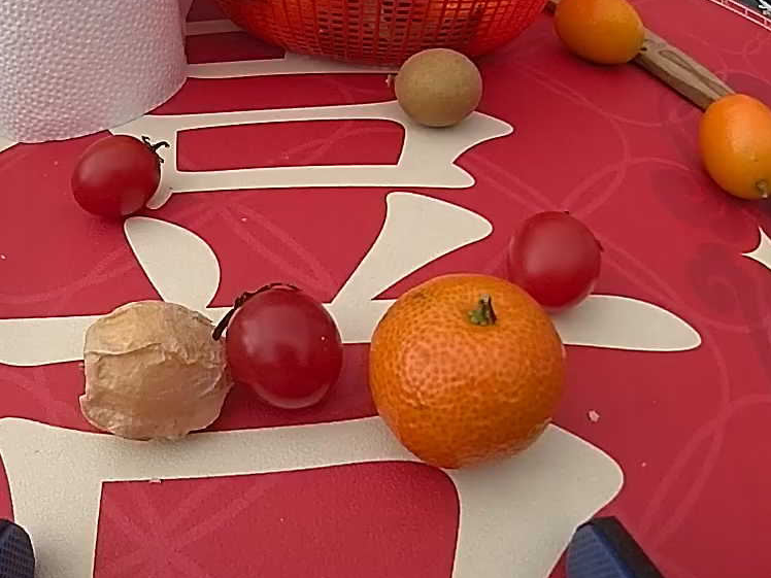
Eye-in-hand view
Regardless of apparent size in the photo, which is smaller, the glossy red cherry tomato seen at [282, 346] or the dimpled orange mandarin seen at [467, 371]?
glossy red cherry tomato
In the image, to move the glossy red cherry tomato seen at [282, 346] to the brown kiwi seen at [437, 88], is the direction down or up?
up
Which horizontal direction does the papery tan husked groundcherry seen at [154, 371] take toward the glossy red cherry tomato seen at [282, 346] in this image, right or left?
right
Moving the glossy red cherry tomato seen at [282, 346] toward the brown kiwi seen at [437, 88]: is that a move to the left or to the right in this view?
right
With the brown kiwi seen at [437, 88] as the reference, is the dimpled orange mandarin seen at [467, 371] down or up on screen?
down
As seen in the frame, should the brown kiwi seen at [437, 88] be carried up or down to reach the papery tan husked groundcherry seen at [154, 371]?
down
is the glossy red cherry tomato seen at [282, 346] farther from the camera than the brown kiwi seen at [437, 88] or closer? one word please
closer
